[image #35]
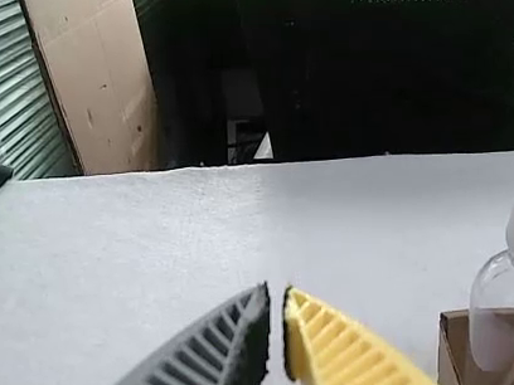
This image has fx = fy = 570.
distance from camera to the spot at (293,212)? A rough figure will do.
46 cm
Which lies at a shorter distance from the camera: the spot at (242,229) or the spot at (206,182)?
the spot at (242,229)
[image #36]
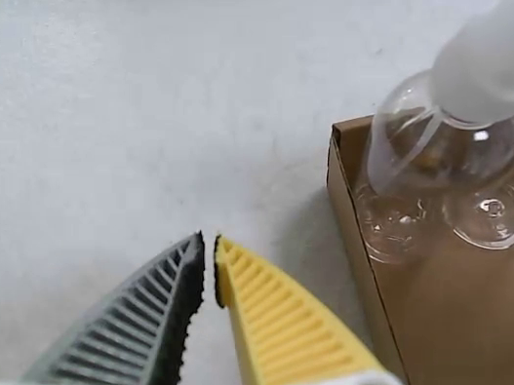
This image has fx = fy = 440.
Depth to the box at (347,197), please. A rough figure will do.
17 cm
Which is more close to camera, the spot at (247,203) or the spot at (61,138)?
the spot at (247,203)
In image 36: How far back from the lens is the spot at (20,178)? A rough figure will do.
26 cm
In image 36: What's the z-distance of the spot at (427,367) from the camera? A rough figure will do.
19 cm
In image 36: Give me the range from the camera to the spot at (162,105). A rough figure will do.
27 cm
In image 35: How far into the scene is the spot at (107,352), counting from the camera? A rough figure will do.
36 cm
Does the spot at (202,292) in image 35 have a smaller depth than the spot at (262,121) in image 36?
no
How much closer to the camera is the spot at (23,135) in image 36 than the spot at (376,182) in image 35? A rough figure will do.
21 cm
